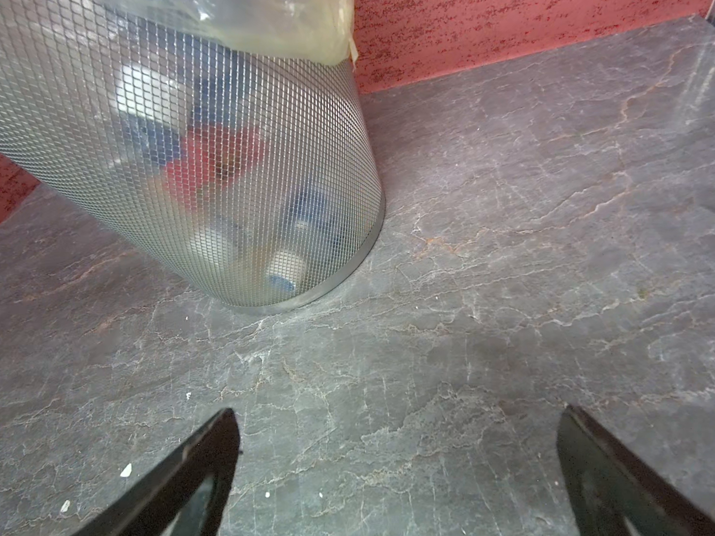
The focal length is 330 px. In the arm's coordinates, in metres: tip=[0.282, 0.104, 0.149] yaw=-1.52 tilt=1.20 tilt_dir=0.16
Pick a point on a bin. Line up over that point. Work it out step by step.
Bin: at (203, 143)
Spot straight below the gripper: (456, 487)
Error right in the image ≈ -0.099 m
Error up in the image ≈ 0.135 m
Image right, in the arm's axes = (cos(yaw), sin(yaw)) = (cos(-1.52), sin(-1.52)) = (0.051, -0.999)
Image up, in the arm's axes = (-sin(yaw), cos(yaw)) = (0.999, 0.051)
Move = error right × image right + error up × image up = -0.099 × (0.051, -0.999) + 0.135 × (0.999, 0.051) = (0.130, 0.106) m
Goal = tip + move = (0.282, 0.104) + (0.130, 0.106) = (0.412, 0.210) m
Distance to move = √(0.130² + 0.106²) = 0.168 m
Lined up before the move (within 0.02 m)? 0.168 ≥ 0.02, so no
